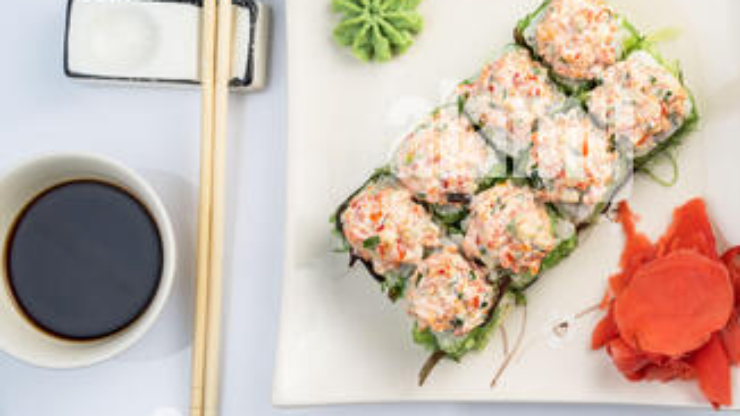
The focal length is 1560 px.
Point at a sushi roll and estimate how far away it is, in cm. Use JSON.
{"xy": [387, 230], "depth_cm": 60.9}
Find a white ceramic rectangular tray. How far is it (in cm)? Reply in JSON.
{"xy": [455, 51], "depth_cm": 64.0}
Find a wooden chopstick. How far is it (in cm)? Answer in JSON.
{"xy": [203, 185], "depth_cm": 63.4}
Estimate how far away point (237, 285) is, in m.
0.655
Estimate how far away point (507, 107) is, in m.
0.615
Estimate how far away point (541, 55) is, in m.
0.623
